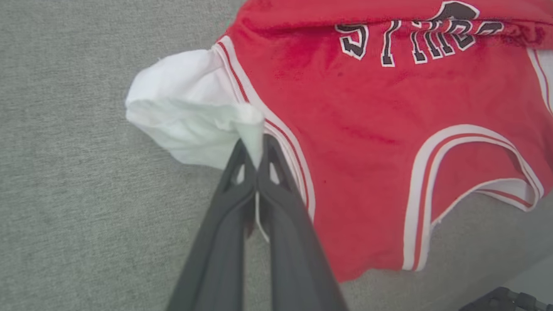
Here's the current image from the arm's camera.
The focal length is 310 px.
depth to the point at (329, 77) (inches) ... 8.9
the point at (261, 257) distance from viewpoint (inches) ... 7.2
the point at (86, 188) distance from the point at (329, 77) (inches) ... 6.8
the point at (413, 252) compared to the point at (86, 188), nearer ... point at (86, 188)
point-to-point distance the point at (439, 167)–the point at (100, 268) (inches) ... 8.7
